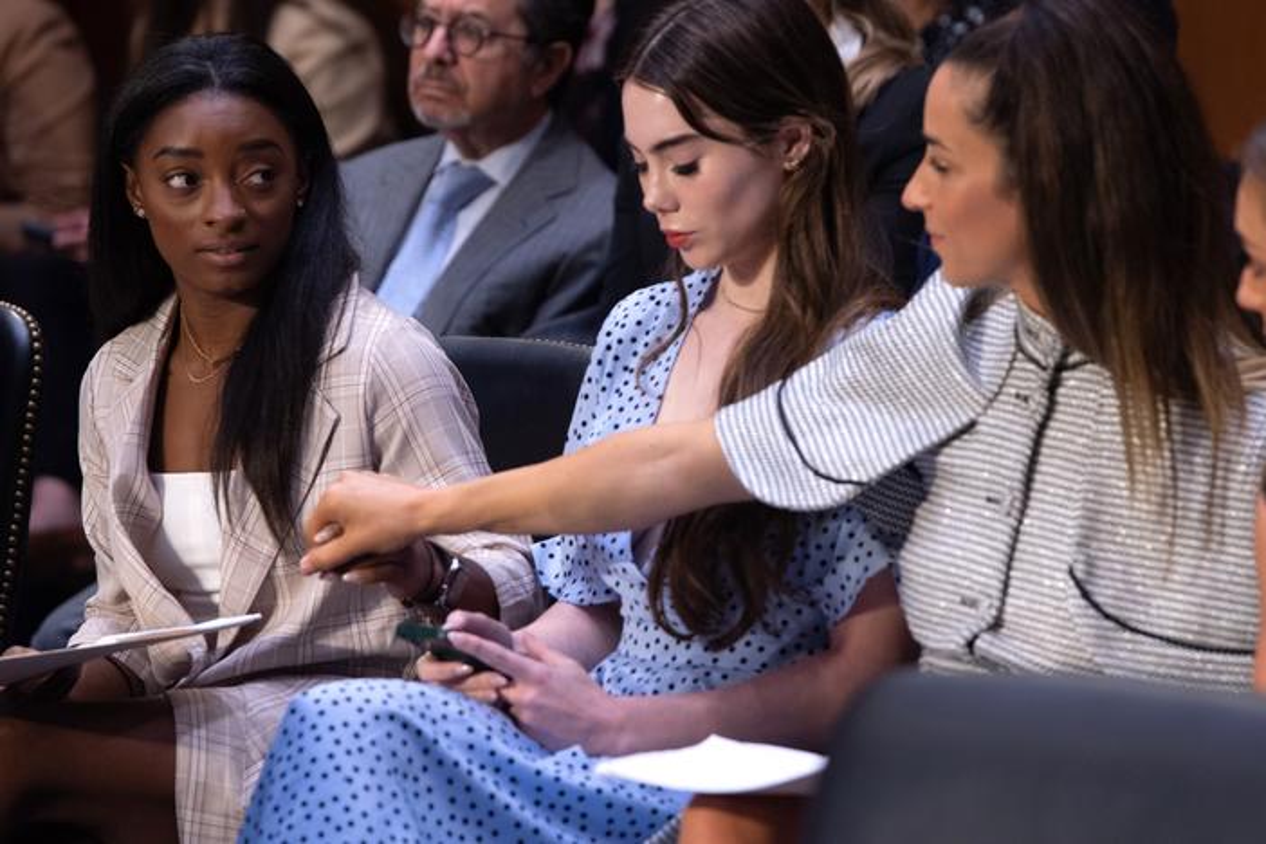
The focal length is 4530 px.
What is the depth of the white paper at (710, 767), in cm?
340.8
